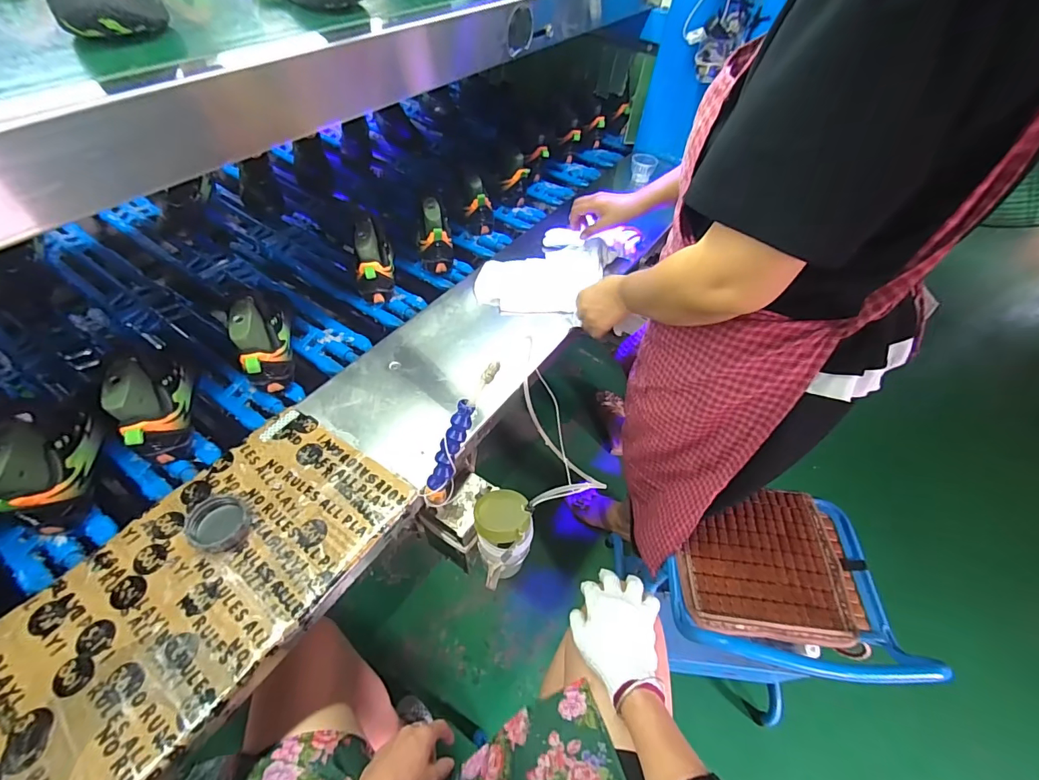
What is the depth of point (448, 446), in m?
0.531
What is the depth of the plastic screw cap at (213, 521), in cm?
52.6
